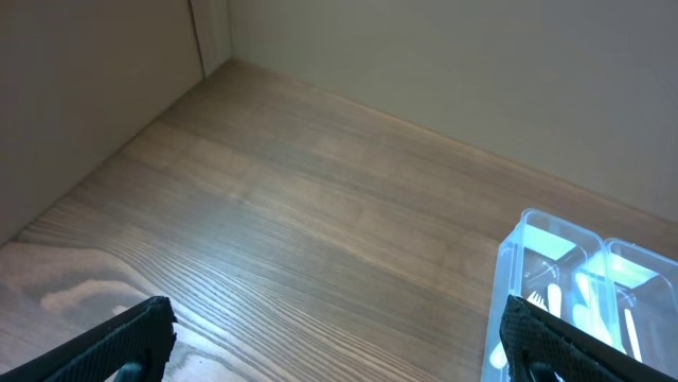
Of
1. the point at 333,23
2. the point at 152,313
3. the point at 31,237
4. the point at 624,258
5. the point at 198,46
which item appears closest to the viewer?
the point at 152,313

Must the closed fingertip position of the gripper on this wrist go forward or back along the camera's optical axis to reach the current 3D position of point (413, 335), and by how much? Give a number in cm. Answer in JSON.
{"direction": "forward", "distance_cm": 41.5}

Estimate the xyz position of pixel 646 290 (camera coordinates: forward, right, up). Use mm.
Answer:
(586, 529, -169)

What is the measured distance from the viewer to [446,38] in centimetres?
63.0

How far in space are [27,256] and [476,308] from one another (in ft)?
2.269

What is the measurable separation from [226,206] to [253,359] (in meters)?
0.258

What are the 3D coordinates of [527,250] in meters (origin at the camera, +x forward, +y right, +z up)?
(0.624, 0.342, -0.107)

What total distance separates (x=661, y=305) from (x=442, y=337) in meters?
0.409

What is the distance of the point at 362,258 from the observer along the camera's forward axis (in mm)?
577

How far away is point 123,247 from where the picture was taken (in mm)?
534

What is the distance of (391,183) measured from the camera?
0.684 meters

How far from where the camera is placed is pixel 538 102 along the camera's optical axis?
647 mm

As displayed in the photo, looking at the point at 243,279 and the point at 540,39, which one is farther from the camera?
the point at 540,39

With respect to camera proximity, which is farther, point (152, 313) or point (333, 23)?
point (333, 23)

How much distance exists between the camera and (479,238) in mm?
632

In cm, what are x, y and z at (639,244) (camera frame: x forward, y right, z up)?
(67.2, 59.2, -10.4)

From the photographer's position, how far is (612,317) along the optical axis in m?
0.551

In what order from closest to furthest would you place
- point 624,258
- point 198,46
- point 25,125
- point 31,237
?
1. point 25,125
2. point 31,237
3. point 624,258
4. point 198,46

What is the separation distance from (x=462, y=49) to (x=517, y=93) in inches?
5.39

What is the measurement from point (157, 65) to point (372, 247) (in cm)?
54.0

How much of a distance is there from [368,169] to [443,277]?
25.3cm

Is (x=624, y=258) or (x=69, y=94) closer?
(x=69, y=94)

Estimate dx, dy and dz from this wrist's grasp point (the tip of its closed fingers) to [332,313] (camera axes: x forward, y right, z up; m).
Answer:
(0.420, -0.010, -0.148)

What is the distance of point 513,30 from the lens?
575mm

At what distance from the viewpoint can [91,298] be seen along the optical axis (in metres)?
0.483

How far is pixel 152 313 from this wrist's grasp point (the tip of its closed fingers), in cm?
4.7

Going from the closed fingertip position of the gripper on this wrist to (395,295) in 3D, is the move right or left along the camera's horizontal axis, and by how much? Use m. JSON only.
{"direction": "right", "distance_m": 0.090}
